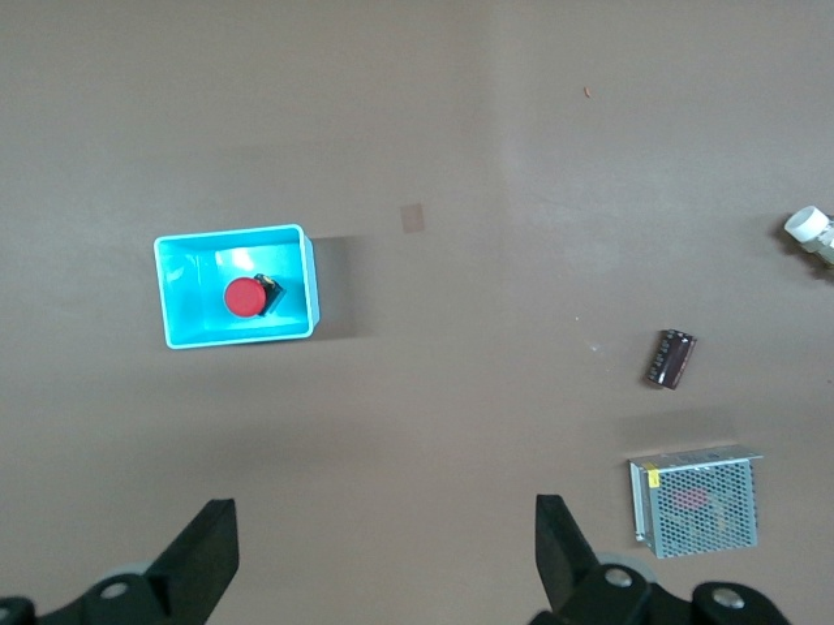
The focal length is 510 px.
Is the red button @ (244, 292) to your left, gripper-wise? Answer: Yes
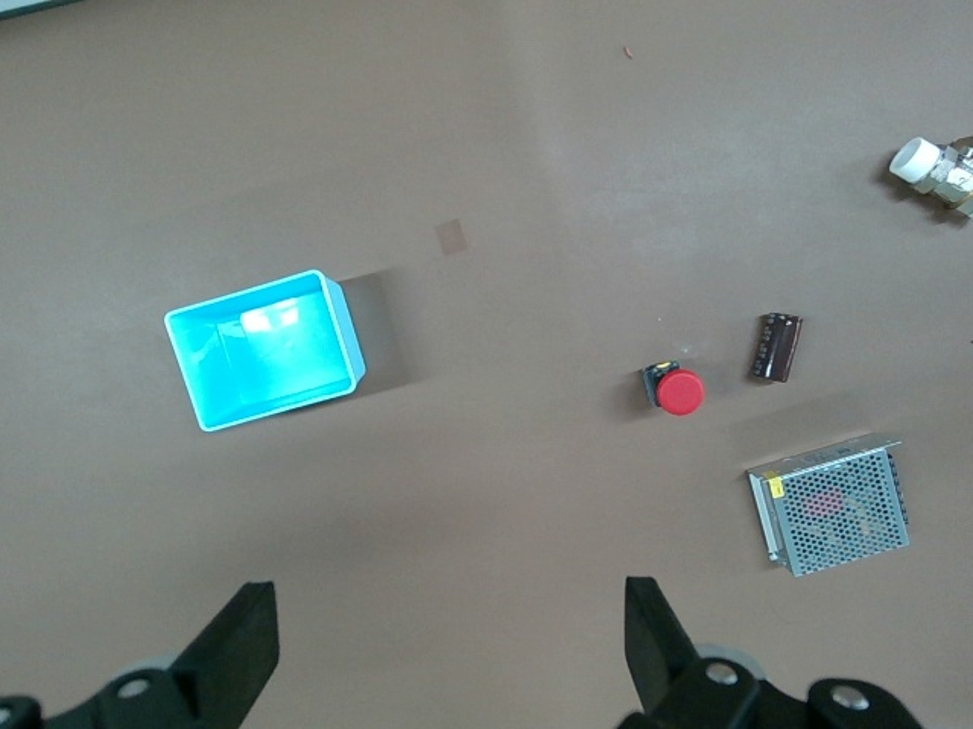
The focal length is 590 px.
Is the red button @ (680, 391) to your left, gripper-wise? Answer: No
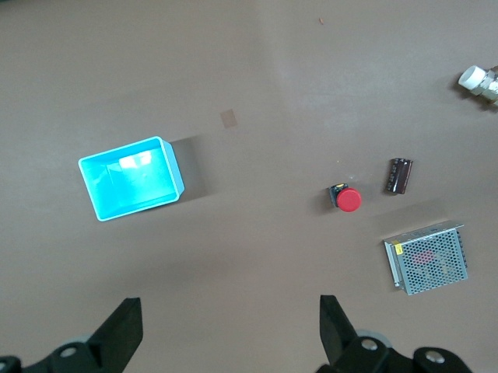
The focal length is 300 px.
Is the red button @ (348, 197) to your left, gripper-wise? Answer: No
